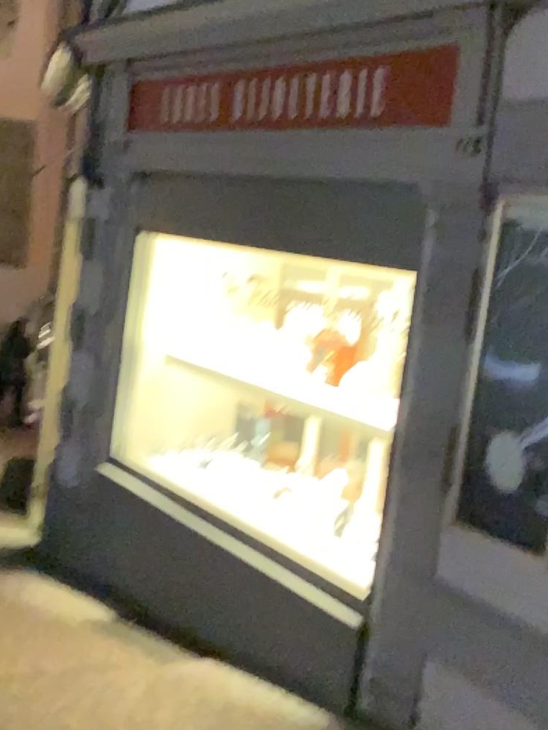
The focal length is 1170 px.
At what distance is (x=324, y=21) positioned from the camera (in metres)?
4.62

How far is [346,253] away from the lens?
465 centimetres

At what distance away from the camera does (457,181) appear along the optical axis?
13.3 ft

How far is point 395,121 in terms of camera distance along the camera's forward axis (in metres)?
4.32

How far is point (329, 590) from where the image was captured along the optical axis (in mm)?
4845

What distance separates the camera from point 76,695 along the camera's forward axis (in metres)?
4.43

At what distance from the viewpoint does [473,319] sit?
3.87 meters

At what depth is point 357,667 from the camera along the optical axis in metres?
4.23

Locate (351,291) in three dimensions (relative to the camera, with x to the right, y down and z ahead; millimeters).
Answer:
(305, -284, 4548)

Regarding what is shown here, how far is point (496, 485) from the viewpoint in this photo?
378cm
